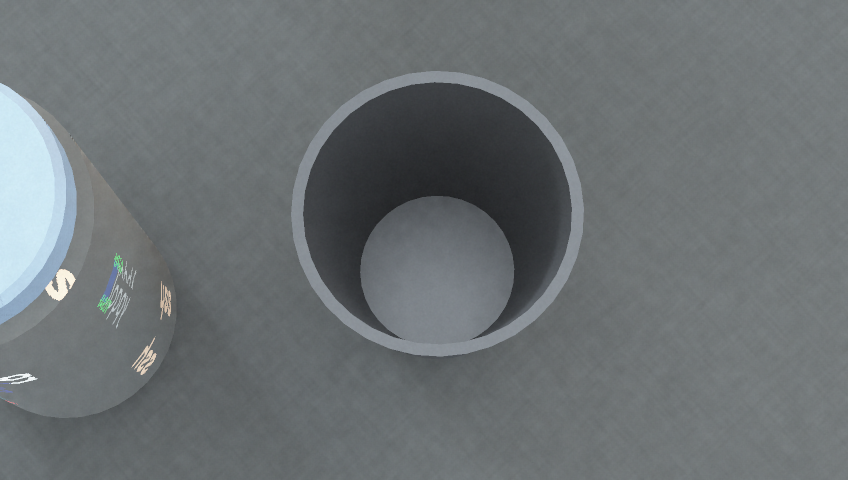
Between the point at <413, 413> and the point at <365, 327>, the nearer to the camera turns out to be the point at <365, 327>.
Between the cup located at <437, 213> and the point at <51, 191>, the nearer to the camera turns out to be the point at <51, 191>.
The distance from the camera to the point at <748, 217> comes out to 52.1 cm.
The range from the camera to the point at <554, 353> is 51.3 cm.
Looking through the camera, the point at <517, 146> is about 46.2 cm away.
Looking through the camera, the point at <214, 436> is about 50.8 cm away.
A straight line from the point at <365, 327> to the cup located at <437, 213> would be 9.3 cm long.
